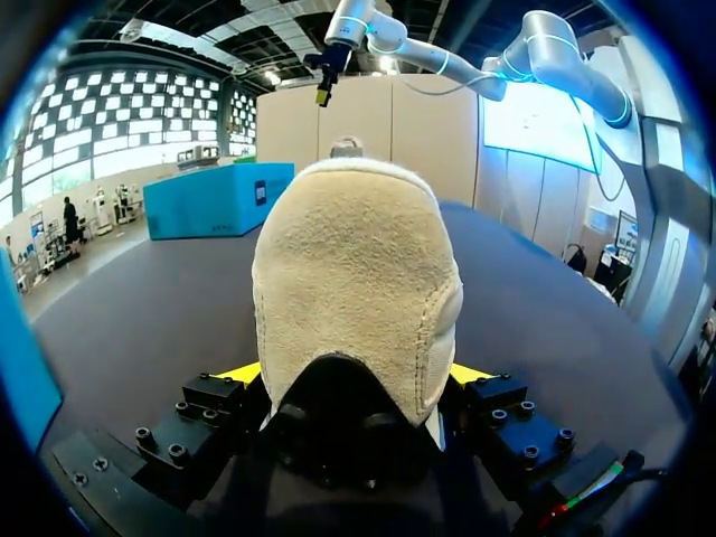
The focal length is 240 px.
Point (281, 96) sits 204.9 centimeters from the camera.
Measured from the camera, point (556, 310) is 19.8 centimeters away.
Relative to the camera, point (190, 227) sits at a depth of 40.7 centimeters.
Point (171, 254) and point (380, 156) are 212.5 centimeters apart.
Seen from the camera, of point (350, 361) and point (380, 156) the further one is point (380, 156).
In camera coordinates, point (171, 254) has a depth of 33.5 centimeters.
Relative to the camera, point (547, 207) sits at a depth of 180.6 centimeters.
